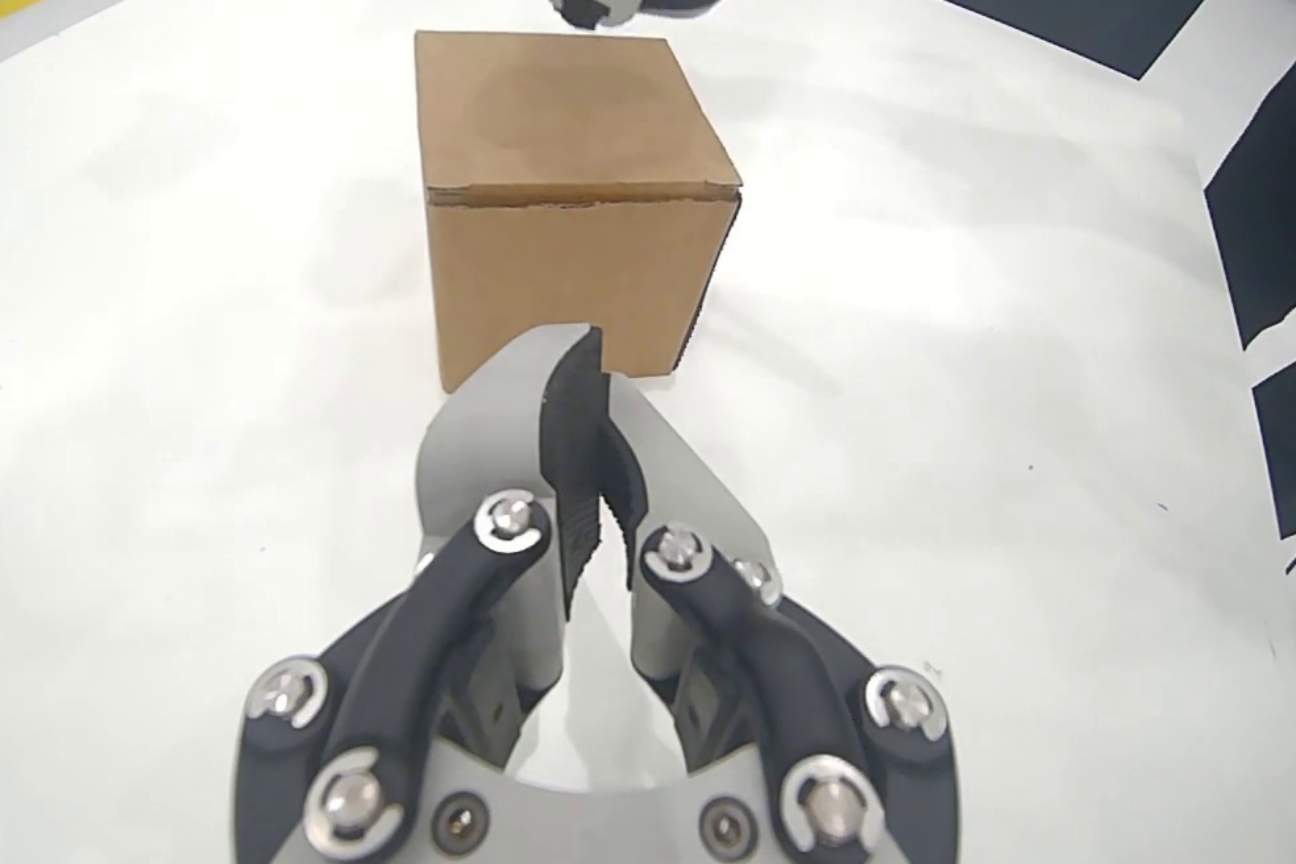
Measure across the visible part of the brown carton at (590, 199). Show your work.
Real span ≈ 8.1 cm
Endpoints: (426, 212), (739, 188)
Span in pixels = √((739 - 426)² + (212 - 188)²) = 314 px
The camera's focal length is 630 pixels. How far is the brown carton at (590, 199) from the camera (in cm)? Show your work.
Depth = focal length · real span / span in pixels = 630 · 8.1 / 314 = 16.3 cm
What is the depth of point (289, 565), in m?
0.176
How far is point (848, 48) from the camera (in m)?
0.399
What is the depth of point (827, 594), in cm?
19.0
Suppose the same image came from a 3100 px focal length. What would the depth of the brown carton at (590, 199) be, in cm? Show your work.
Depth = focal length · real span / span in pixels = 3100 · 8.1 / 314 = 80.0 cm
